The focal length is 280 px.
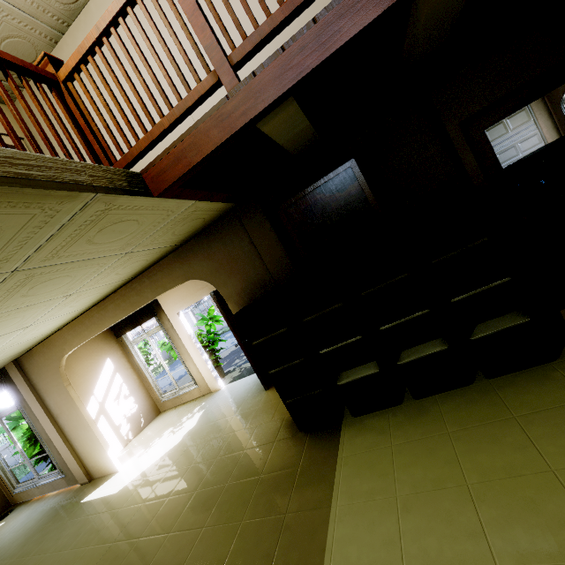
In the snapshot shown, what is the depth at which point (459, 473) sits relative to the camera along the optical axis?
204 cm

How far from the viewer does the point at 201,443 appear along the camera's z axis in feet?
15.2

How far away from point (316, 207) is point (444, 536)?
9.29 ft

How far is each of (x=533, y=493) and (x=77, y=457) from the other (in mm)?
7106

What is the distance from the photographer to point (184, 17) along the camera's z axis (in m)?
3.12

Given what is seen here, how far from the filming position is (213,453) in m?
4.13

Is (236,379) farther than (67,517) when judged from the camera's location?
Yes

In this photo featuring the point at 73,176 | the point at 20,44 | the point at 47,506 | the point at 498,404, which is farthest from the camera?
the point at 47,506

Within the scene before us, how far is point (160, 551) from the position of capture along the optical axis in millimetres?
2855

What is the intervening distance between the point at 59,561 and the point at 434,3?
21.8ft

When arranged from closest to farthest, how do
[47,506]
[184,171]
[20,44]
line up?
[184,171], [20,44], [47,506]

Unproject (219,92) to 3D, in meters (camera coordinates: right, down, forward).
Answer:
(-0.71, -2.15, 3.20)

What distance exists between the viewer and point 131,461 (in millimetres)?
5461

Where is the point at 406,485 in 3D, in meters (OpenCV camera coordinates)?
(0.95, 1.55, 2.16)

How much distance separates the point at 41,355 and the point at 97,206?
5.09 m

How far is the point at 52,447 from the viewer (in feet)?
18.9

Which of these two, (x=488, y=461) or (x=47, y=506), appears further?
(x=47, y=506)

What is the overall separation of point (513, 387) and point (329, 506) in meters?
1.90

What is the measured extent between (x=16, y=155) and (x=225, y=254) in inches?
94.3

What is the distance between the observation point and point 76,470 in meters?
5.58

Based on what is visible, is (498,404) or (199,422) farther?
(199,422)

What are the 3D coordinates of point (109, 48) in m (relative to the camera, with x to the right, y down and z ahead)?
(-1.17, -1.58, 1.91)

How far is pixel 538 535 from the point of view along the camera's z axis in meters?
1.52
